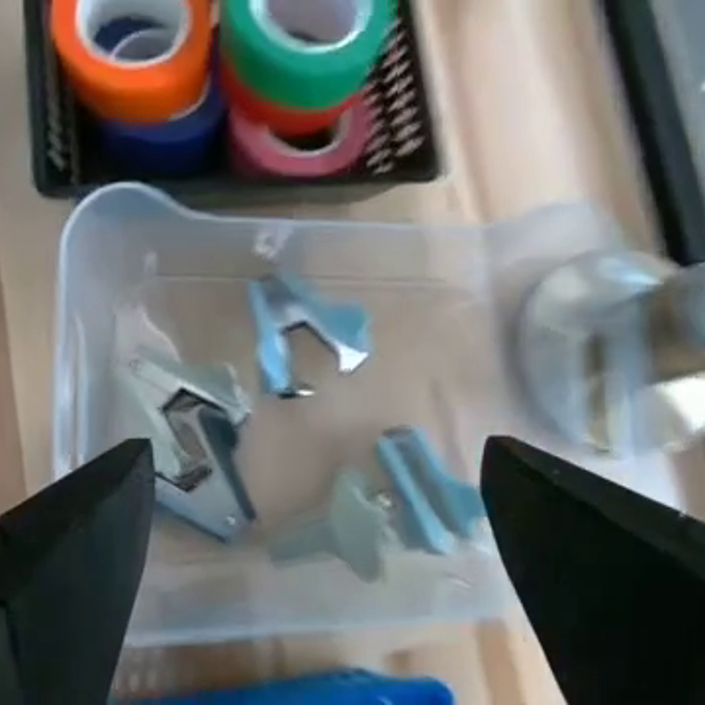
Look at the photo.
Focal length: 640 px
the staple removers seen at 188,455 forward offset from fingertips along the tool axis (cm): 12.1
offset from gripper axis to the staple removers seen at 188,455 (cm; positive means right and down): [-4.2, 6.9]
